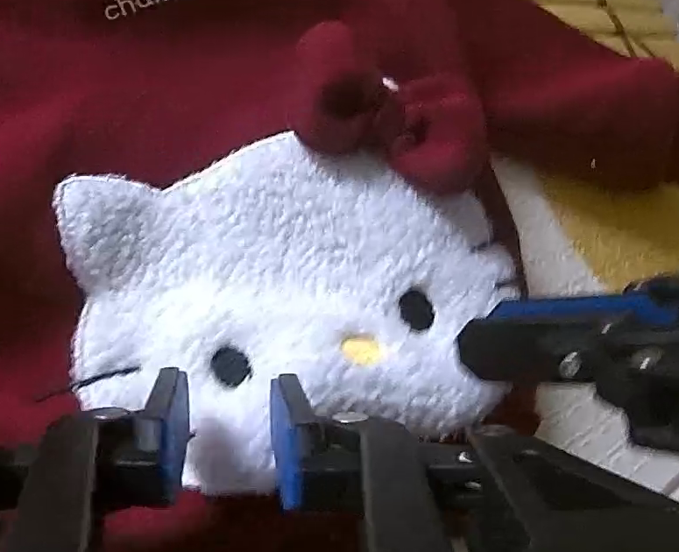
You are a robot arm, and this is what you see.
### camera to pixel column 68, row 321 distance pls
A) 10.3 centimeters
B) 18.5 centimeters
B)

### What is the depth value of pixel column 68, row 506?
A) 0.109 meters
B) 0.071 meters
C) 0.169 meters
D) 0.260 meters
B)

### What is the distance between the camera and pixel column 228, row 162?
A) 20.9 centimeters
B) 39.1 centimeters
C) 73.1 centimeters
A)

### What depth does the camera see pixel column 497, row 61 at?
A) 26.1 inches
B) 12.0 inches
B)

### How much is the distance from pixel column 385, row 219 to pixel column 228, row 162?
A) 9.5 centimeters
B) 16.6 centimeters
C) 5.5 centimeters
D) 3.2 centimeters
C)

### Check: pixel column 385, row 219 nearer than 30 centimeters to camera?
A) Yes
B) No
A)

